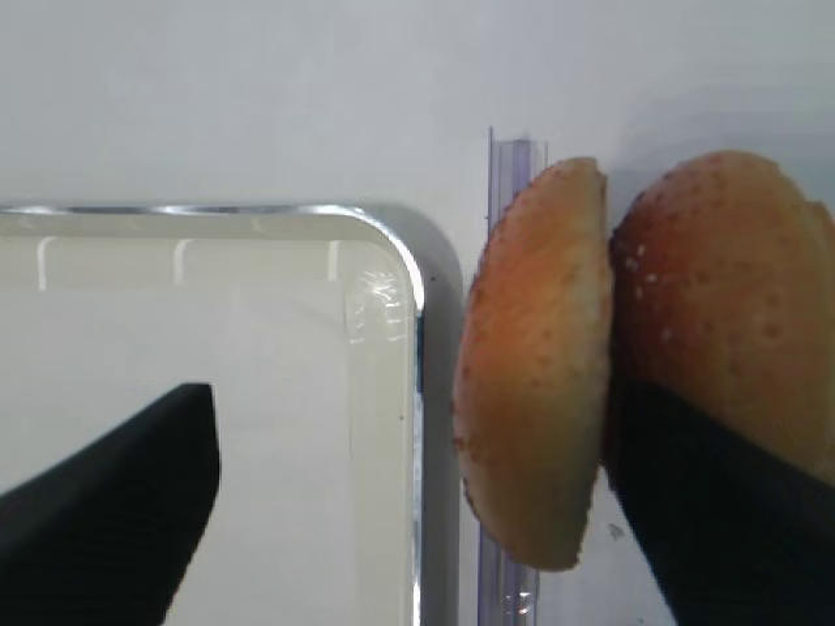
Operator: Is the adjacent bun seen at x=531, y=372 inside 1.6 in of the manipulator's finger tips?
Robot: yes
Operator: Are the gripper and the tray seen at x=132, y=300 aligned to within 2 in?
Robot: no
Operator: How much farther forward along the gripper's pointing direction is the tray seen at x=132, y=300 than the fingertips? Measure in inches.
Robot: I'd say 4.7 in.
